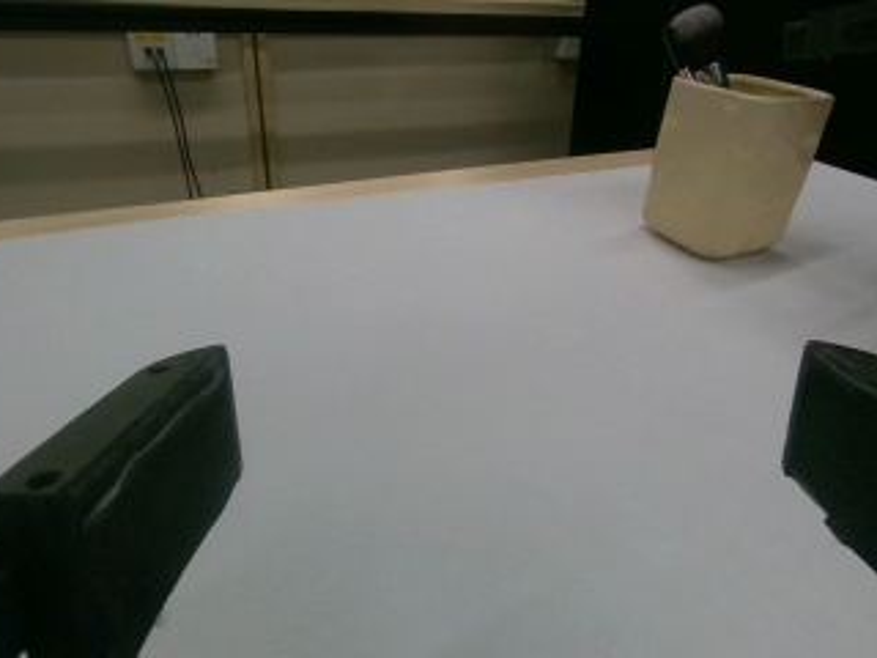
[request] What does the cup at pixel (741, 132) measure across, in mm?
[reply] 98 mm
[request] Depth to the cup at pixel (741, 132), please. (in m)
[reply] 0.36 m
